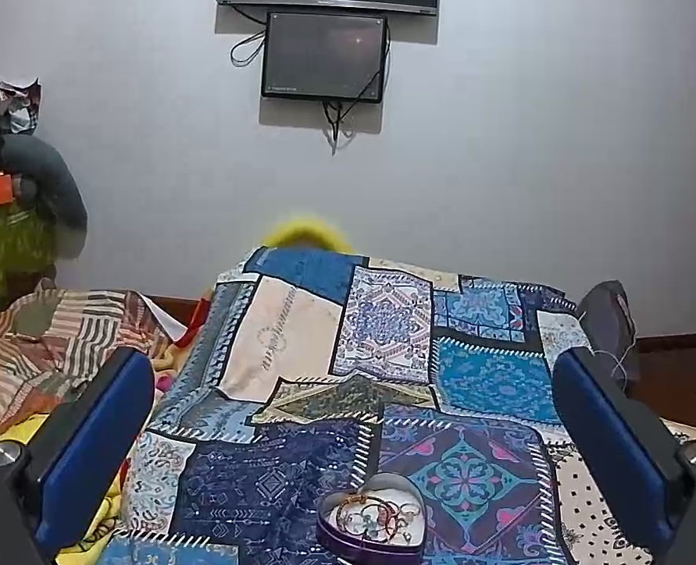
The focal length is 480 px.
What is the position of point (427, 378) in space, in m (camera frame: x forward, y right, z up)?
(0.784, 0.131, -0.161)

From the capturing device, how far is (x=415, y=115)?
1.525m

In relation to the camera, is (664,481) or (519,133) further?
(519,133)

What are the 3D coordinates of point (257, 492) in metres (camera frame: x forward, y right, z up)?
(0.440, -0.089, -0.211)

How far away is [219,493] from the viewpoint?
44.4 centimetres

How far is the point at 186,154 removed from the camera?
1567 mm

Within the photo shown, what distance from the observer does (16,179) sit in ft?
4.223

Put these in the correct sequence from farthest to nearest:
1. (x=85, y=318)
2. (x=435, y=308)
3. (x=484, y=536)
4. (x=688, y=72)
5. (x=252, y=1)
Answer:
(x=688, y=72), (x=252, y=1), (x=85, y=318), (x=435, y=308), (x=484, y=536)

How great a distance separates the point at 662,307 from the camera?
1809mm

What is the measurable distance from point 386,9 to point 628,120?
39.47 inches

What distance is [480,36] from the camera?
1425mm

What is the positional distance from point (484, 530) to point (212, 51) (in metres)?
1.566

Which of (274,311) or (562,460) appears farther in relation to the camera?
(274,311)

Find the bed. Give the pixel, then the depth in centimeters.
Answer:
(319, 352), 80.7 centimeters

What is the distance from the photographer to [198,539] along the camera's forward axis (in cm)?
41.0

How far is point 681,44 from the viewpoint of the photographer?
4.592ft

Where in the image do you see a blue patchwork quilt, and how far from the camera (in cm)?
(273, 493), 43.8 cm

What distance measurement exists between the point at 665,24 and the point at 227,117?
1729 mm

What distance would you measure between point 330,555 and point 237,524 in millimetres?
98
